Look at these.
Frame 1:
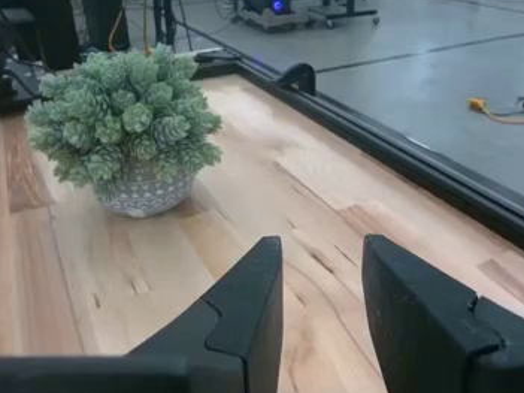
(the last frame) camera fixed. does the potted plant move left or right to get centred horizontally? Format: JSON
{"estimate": "right"}

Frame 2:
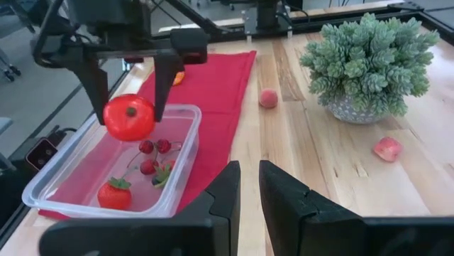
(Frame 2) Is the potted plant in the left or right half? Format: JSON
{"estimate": "right"}

